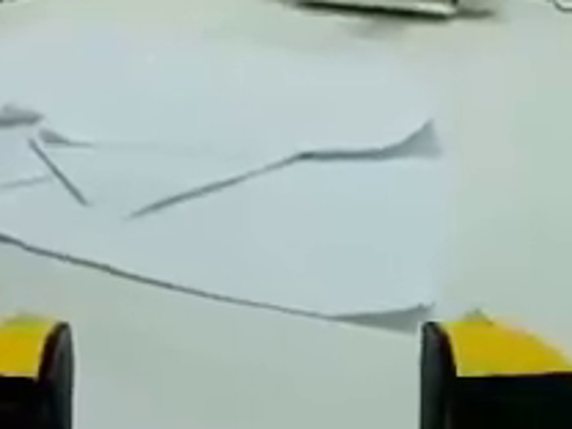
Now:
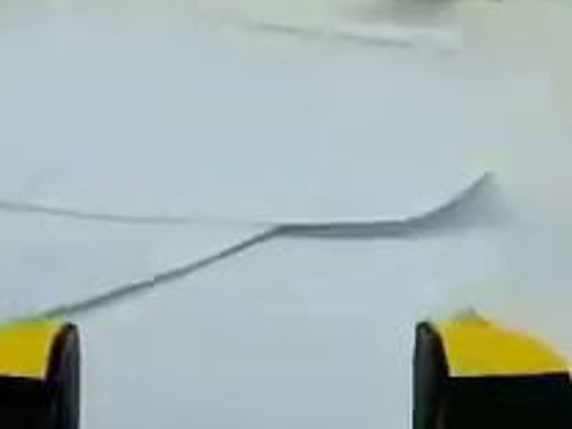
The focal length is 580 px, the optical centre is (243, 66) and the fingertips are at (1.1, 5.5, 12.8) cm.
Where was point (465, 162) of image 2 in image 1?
[426, 160]
